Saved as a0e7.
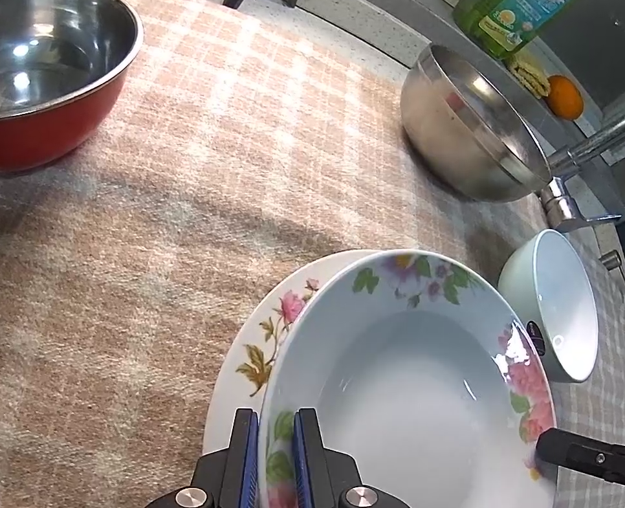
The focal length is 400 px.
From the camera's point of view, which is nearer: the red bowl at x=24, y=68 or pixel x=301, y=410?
pixel x=301, y=410
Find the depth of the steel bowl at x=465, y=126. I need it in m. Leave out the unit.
0.24
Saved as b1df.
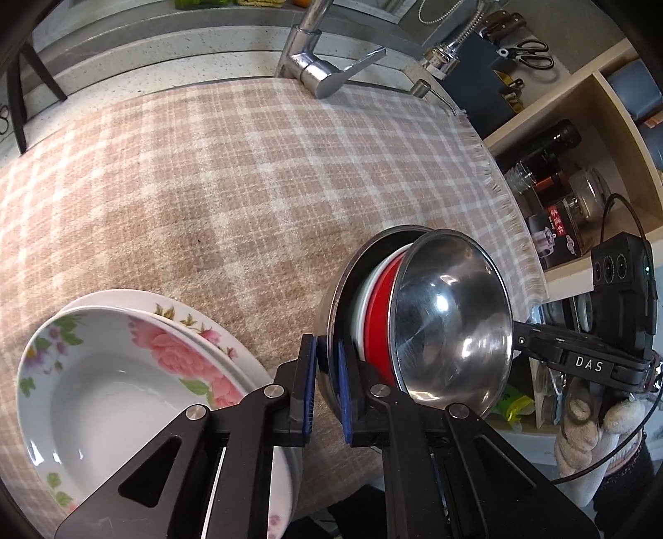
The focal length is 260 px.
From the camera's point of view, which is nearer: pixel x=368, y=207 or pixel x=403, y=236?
pixel x=403, y=236
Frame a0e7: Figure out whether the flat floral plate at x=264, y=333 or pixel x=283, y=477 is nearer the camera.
pixel x=283, y=477
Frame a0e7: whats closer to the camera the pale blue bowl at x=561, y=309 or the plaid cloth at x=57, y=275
plaid cloth
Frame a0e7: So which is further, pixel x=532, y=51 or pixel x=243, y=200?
pixel x=532, y=51
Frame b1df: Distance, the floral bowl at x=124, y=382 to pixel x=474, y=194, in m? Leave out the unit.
0.44
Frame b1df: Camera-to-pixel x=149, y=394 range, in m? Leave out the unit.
0.11
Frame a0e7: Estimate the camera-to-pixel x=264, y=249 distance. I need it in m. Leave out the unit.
0.20
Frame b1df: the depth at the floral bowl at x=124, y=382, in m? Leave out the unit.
0.10
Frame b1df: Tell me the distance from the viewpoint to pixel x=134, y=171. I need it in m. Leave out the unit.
0.15
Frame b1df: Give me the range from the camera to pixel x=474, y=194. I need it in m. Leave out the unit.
0.32
